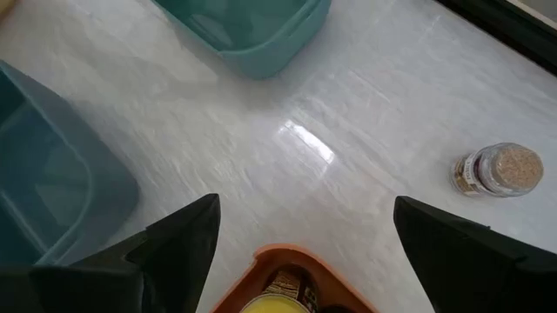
Relative to the camera, pixel <70, 35> is deeper than pixel <90, 265> by 10.9 inches.
The difference in camera distance, pixel <88, 46> minus pixel <321, 206>, is 2.4 inches.
In camera coordinates, pixel <204, 105> has a depth of 11.7 inches.
Pixel <30, 29> lies at a distance from pixel <88, 46> of about 3.2 inches.
